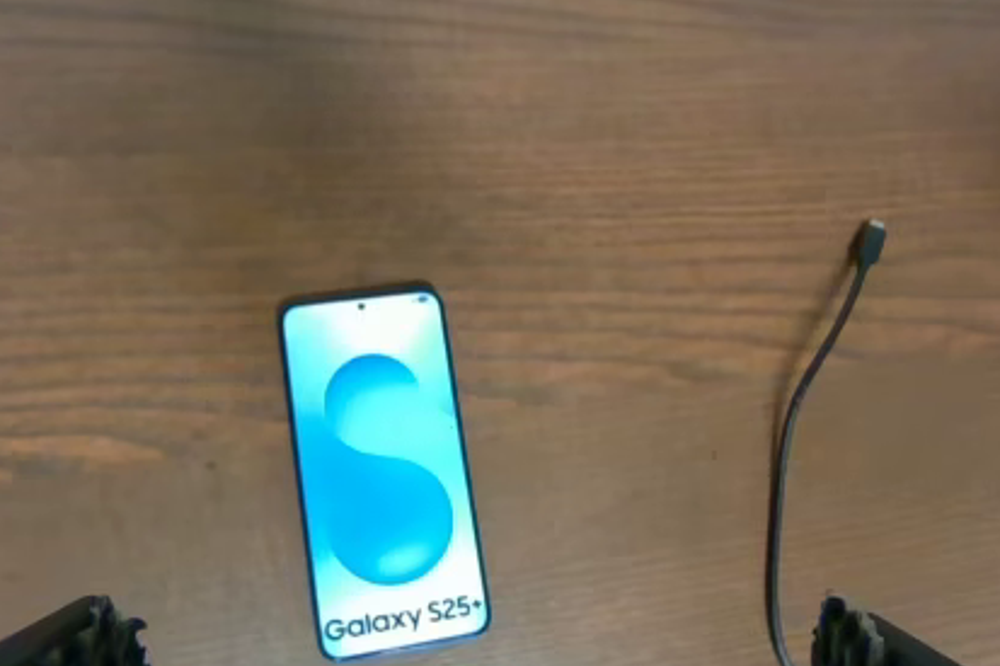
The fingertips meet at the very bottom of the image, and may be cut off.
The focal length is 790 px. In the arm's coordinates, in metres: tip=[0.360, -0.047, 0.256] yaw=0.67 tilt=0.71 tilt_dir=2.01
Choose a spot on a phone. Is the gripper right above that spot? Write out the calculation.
Phone: at (393, 543)
Where the gripper would land: (366, 584)
Offset right in the picture ≈ 0.011 m
Offset up in the picture ≈ 0.017 m
Picture right, in the arm's axes = (cos(yaw), sin(yaw)) = (cos(0.67), sin(0.67)) = (0.784, 0.621)
Picture up, in the arm's axes = (-sin(yaw), cos(yaw)) = (-0.621, 0.784)
Move = offset right × picture right + offset up × picture up = 0.011 × (0.784, 0.621) + 0.017 × (-0.621, 0.784) = (-0.002, 0.020) m
Goal = tip + move = (0.360, -0.047) + (-0.002, 0.020) = (0.358, -0.027) m
Distance to move = √((-0.002)² + 0.020²) = 0.02010 m
Lined up (within 0.02 m)? 0.02010 ≥ 0.02, so no
